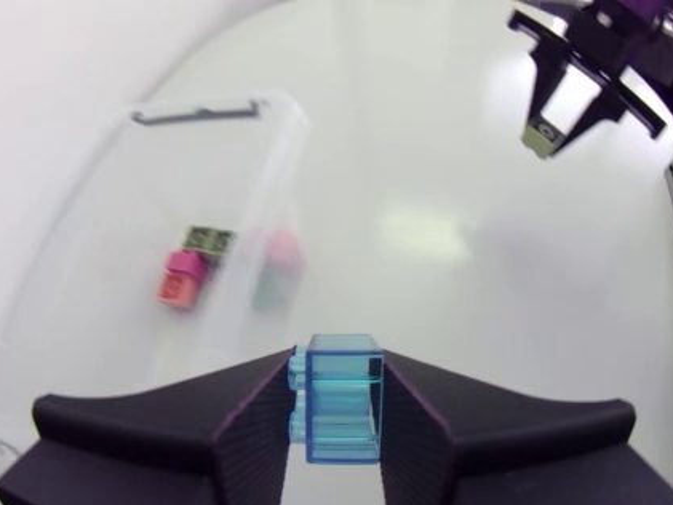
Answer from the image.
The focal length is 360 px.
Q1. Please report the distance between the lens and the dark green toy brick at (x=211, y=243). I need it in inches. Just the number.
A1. 13.9

